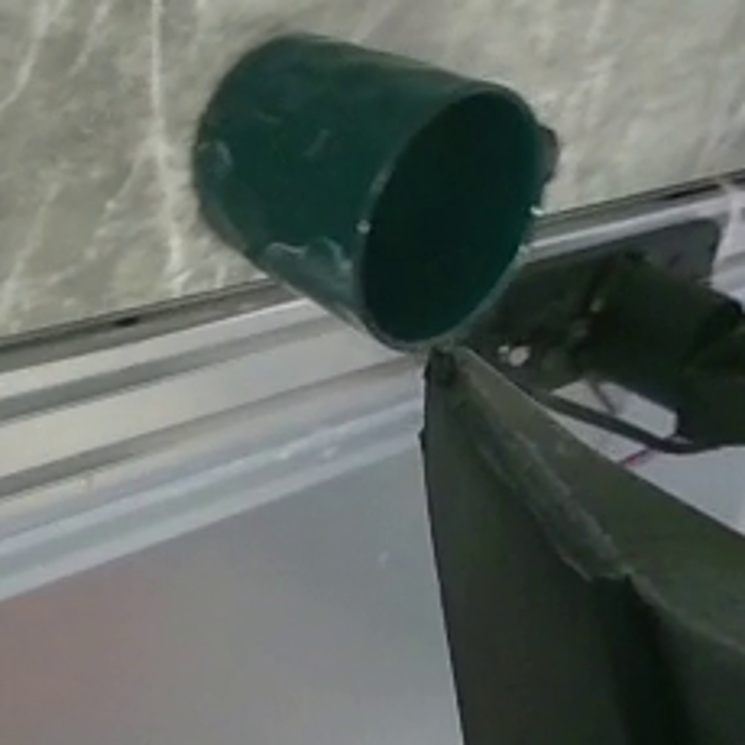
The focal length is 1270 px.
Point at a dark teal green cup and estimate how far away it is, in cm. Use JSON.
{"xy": [374, 176], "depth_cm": 37.1}
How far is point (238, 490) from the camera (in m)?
0.50
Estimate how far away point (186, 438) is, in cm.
47.5
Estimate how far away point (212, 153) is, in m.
0.42
